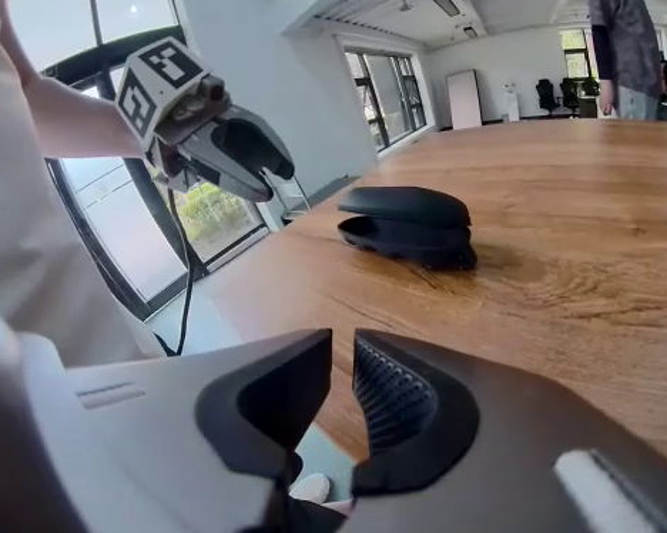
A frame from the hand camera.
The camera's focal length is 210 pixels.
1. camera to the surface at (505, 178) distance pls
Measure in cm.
Depth: 26.5 cm.
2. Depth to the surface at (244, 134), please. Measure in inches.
It's about 8.5 in away.
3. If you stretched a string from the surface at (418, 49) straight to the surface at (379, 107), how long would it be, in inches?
Roughly 88.4 in.
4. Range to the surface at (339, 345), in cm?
It's about 17.8 cm away.
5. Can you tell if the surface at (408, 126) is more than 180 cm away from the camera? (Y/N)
Y.
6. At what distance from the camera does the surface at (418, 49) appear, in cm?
The depth is 328.9 cm.
